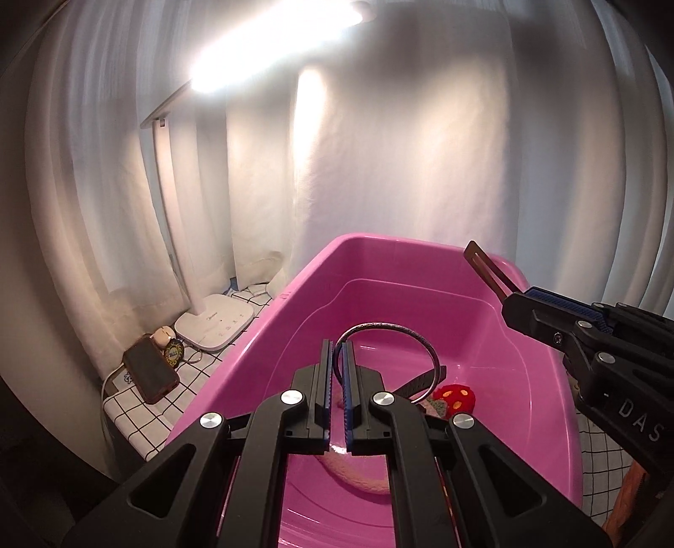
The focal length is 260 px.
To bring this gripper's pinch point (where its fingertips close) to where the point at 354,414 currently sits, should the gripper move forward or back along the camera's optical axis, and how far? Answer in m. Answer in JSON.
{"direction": "back", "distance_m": 0.055}

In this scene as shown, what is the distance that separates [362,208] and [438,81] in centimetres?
23.5

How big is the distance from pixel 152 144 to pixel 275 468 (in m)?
0.450

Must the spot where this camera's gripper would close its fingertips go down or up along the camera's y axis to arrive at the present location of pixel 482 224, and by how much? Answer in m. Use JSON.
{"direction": "up", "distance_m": 0.110}

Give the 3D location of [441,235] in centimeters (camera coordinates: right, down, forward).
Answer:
(14.9, -6.8, 34.5)

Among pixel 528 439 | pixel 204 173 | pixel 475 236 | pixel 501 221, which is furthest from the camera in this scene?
pixel 204 173

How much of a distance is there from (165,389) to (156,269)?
0.211 metres

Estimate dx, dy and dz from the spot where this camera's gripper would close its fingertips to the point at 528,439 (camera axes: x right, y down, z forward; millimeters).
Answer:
(151, 89, 2)

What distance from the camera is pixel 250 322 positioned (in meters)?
0.476

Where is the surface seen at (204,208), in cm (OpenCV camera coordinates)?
(-26.6, -14.8, 45.4)

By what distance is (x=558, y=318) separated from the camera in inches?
3.17

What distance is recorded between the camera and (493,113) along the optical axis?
0.209 meters

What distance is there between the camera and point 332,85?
10.65 inches

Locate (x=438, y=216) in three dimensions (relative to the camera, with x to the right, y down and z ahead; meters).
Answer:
(0.143, -0.094, 0.338)

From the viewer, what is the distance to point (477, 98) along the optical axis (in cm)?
21.1

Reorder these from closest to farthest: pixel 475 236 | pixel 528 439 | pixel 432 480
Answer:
pixel 432 480
pixel 528 439
pixel 475 236

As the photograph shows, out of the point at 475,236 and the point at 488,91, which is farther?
the point at 475,236

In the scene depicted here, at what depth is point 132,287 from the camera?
1.244ft

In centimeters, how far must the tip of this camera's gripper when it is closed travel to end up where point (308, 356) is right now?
15.8

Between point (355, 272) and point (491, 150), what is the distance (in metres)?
0.247

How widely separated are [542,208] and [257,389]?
0.457 m

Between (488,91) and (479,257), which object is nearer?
(479,257)

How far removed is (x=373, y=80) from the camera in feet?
0.941

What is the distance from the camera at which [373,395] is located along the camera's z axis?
0.266ft

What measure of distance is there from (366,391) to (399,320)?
0.312 meters

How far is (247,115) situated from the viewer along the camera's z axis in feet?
1.171

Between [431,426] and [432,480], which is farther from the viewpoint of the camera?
[431,426]
